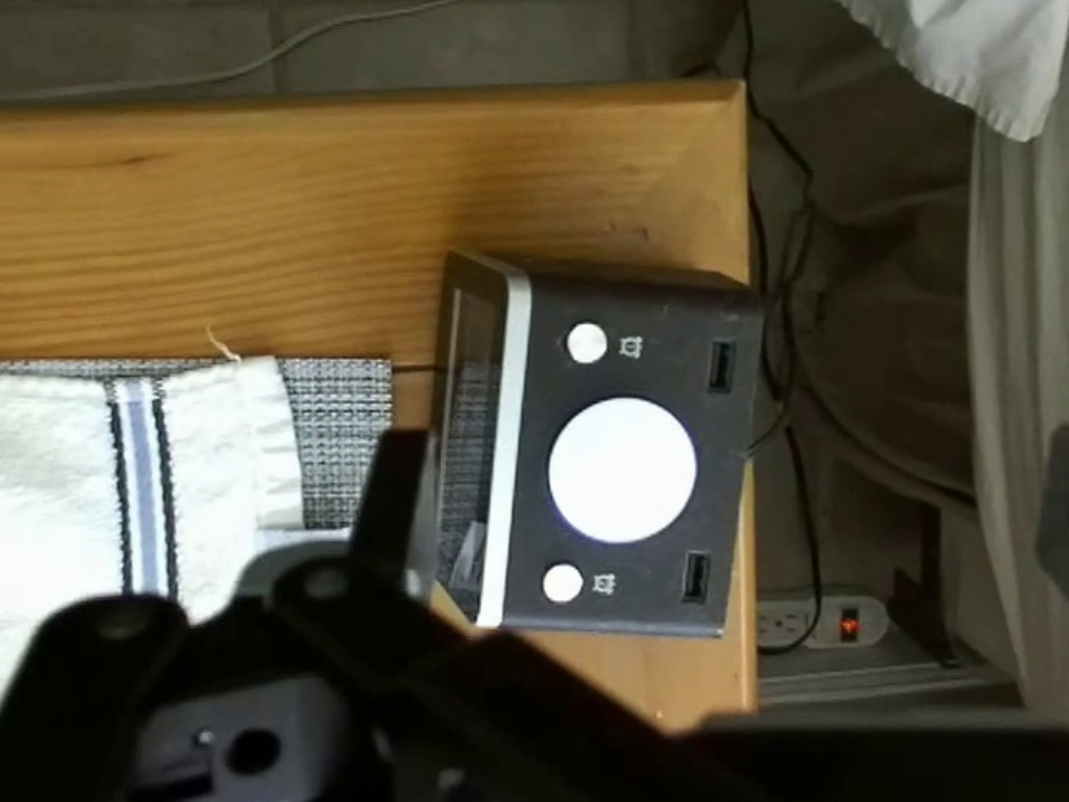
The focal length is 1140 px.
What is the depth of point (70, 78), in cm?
96.6
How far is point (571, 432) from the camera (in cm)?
29.8
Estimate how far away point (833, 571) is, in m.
1.02
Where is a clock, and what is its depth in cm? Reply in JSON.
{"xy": [671, 380], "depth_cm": 30.0}
